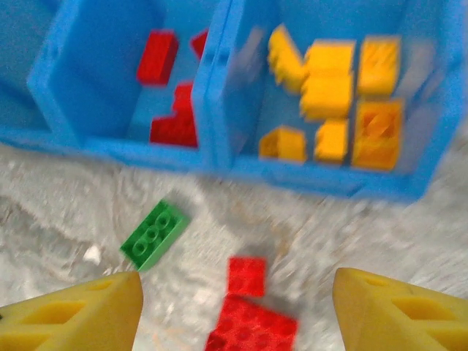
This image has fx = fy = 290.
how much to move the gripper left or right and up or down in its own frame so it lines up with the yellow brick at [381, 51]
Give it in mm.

right by 140 millimetres; up by 64 millimetres

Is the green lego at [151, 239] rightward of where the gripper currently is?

no

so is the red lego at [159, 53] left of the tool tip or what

yes

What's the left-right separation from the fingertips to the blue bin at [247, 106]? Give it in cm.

right by 1.1 centimetres

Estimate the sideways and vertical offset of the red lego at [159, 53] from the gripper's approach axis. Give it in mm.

left by 88 millimetres; up by 60 millimetres

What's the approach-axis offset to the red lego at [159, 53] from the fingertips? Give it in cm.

29.5 centimetres

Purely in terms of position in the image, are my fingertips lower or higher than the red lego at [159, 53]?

lower

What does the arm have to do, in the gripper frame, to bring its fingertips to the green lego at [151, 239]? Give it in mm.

left by 80 millimetres; down by 98 millimetres; forward by 150 millimetres

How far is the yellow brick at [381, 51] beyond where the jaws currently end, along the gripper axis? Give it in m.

0.226 metres

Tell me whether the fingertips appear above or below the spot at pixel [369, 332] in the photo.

above

